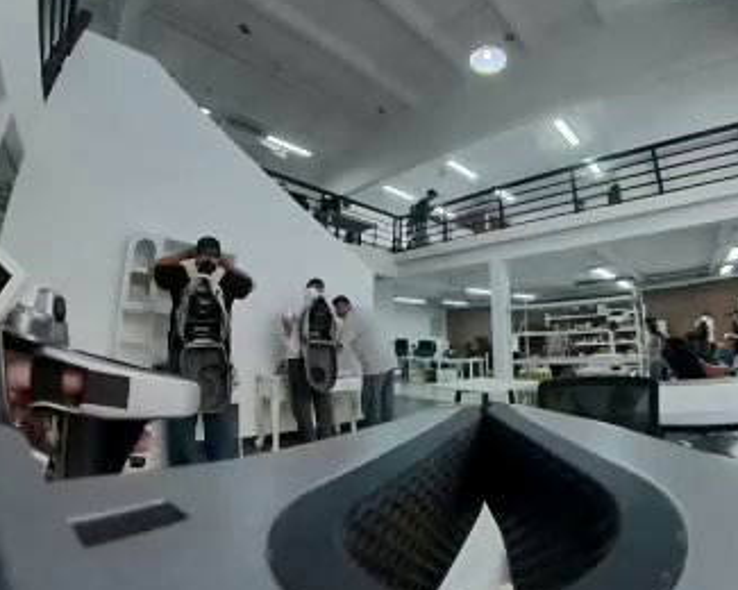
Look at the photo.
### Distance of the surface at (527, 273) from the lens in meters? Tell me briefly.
It's 5.12 m away.

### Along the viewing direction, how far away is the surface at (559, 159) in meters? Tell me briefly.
Its depth is about 4.33 m.

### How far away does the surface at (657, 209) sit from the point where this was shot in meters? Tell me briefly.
Roughly 2.99 m from the viewpoint.

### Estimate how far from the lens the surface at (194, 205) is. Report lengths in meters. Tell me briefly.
The camera is 3.20 m from the surface at (194, 205).

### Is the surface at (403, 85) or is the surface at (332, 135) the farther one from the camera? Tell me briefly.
The surface at (332, 135) is the farther one.

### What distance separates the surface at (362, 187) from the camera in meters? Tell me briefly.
6.56 m from the camera.

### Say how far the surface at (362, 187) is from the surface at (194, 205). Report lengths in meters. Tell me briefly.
~3.88 m

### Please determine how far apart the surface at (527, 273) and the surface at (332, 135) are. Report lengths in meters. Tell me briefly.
Looks like 4.68 m.

